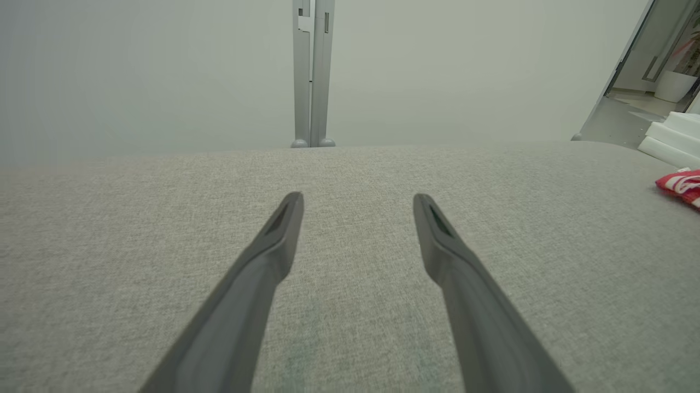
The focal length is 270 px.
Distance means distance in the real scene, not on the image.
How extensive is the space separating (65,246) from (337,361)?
17.3 centimetres

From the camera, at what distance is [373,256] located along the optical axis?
0.546 ft

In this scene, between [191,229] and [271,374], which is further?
[191,229]

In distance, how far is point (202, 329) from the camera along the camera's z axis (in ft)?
0.183

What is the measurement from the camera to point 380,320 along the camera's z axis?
0.132m

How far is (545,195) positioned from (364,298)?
0.219 m

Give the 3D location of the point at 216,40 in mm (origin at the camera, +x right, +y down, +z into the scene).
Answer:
(-241, -268, 475)

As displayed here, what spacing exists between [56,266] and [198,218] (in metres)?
0.077

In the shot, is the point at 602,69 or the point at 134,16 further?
the point at 602,69

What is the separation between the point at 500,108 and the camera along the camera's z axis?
77.1 cm

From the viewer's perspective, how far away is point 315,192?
221 millimetres

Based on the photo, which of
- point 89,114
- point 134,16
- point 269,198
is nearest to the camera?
point 269,198

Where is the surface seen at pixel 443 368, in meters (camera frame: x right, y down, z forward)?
(0.042, 0.080, 0.116)

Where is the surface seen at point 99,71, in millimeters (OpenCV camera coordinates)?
(-434, -203, 443)

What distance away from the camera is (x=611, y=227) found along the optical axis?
0.218 metres

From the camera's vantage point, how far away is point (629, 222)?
23.0 cm

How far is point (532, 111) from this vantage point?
81.7 centimetres

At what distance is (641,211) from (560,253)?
0.157 m

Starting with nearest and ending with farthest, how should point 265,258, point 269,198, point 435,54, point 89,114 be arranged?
1. point 265,258
2. point 269,198
3. point 89,114
4. point 435,54

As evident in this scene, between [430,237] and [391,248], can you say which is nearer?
[430,237]

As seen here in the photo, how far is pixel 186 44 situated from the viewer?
464 millimetres

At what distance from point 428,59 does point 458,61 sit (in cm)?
8.6

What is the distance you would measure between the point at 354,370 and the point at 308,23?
56.3 centimetres
